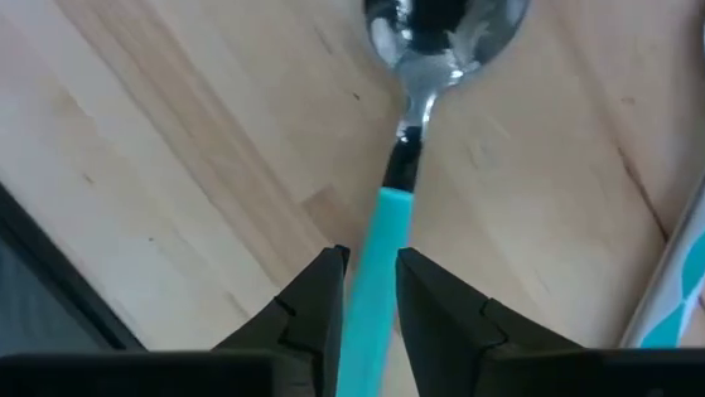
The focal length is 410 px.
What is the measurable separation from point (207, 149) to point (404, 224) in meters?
0.068

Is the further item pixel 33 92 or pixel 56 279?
pixel 56 279

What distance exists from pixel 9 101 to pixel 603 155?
195mm

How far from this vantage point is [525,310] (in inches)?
5.15

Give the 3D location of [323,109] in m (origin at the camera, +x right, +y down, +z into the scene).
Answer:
(-0.009, -0.026, 0.122)

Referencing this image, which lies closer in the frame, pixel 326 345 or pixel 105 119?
pixel 326 345

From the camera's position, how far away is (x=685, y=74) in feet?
0.334

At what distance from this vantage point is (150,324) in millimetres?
166

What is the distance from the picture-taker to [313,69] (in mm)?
118

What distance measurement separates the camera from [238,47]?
0.395 feet

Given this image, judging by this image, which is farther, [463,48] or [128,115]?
[128,115]

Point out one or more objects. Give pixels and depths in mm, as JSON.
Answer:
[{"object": "shiny silver spoon", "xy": [423, 95], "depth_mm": 110}, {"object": "pale wood-grain table", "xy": [164, 189], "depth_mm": 142}, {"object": "knife", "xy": [694, 257], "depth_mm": 110}]

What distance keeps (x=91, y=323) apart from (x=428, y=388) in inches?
6.19

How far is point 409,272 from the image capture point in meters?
0.093

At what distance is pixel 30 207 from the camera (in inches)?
6.21

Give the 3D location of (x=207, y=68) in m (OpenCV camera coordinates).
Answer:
(-0.045, -0.040, 0.124)

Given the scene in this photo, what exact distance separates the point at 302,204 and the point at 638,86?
98 mm

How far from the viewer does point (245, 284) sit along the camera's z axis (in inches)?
5.87
